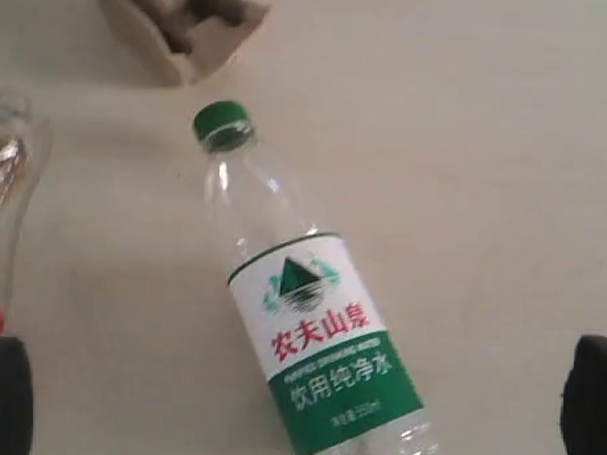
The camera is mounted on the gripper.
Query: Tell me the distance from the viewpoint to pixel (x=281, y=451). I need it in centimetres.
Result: 33 centimetres
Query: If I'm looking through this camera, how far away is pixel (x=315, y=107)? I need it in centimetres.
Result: 42 centimetres
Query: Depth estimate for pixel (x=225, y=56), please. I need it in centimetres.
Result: 38 centimetres
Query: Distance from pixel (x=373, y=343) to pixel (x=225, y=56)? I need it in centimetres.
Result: 19 centimetres
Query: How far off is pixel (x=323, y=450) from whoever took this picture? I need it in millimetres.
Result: 279 millimetres
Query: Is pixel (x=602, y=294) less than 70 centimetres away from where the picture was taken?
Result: yep
